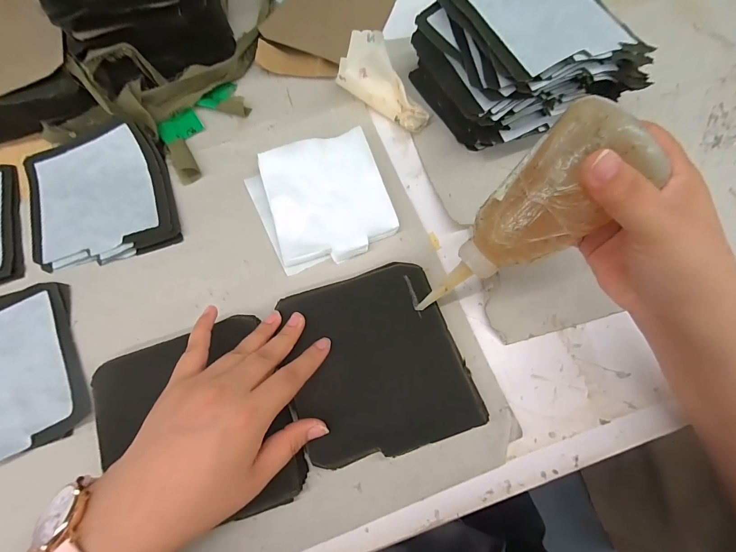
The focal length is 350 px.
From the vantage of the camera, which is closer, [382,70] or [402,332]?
[402,332]

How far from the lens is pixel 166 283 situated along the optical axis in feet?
1.002

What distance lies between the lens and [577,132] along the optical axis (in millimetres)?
187

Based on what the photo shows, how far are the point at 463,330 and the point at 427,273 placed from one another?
58 mm

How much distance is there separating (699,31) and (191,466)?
649 millimetres

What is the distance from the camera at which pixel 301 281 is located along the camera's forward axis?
1.002ft

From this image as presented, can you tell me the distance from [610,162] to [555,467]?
21.1 cm

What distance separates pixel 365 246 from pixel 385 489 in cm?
18.9

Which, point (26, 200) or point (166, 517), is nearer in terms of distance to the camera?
point (166, 517)

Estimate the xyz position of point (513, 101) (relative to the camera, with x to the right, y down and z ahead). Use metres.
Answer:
(0.125, -0.150, 0.298)

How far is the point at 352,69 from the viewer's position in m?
0.354

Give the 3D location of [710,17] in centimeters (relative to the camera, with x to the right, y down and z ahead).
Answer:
(40.1, -30.3, 40.6)

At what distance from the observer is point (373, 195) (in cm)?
32.2

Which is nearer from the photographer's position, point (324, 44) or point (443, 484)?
point (443, 484)

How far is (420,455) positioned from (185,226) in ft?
0.941

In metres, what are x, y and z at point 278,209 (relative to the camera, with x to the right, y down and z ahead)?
(-0.083, -0.062, 0.321)

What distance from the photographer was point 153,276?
0.308m

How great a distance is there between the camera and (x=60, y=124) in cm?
34.5

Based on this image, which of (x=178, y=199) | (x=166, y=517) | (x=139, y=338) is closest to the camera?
(x=166, y=517)

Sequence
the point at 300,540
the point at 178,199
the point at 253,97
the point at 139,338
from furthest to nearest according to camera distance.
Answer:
the point at 253,97 > the point at 178,199 > the point at 139,338 > the point at 300,540

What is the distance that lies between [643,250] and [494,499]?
190 mm

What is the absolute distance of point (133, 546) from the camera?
0.175m

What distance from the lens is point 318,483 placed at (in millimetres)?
253
